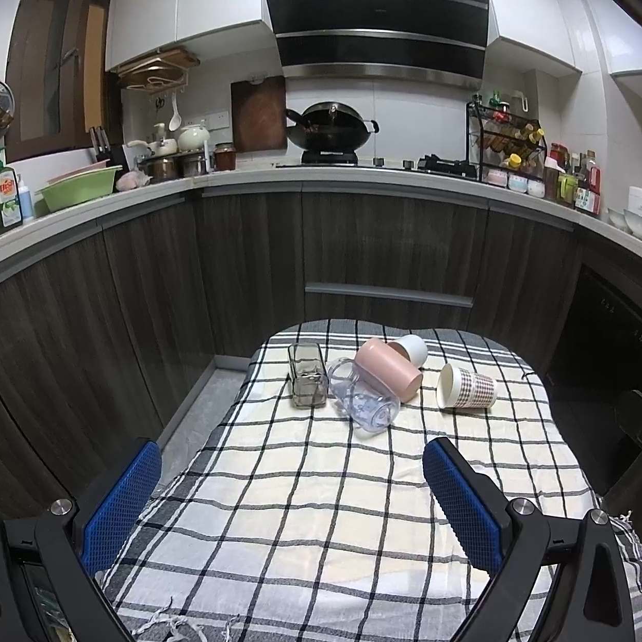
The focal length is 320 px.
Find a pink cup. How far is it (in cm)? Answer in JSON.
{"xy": [379, 359], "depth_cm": 49.8}
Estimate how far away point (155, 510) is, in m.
0.31
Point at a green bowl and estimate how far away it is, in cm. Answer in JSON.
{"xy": [93, 184], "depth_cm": 80.6}
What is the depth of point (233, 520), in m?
0.33
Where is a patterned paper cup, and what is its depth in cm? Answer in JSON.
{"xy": [460, 387], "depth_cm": 44.0}
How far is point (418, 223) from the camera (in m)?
0.86
